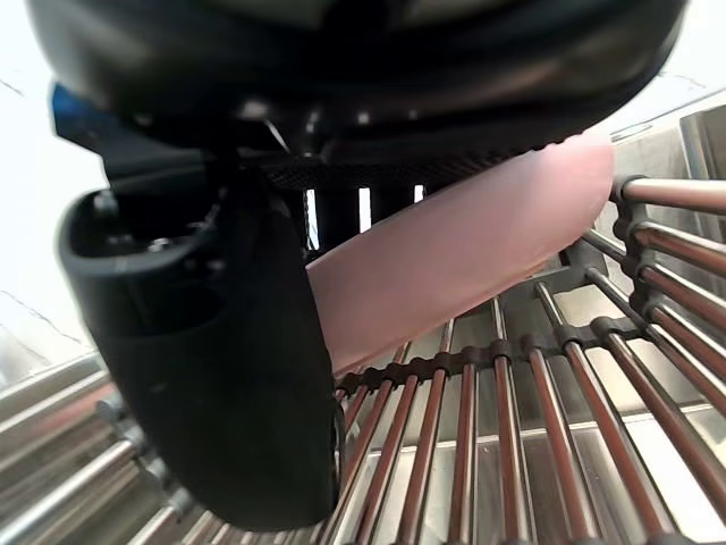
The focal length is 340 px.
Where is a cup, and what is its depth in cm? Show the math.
Position in the image: (477, 243)
Endpoints: (439, 193), (492, 296)
Span in pixels = sqrt((492 - 439)**2 + (296 - 193)**2) = 116 px
Physical span ~ 3.1 cm
Depth = focal length * physical span / span in pixels = 340 * 3.1 / 116 = 9.1 cm
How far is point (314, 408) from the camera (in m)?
0.070
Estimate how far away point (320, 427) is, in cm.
7.3
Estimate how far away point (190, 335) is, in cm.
5.1
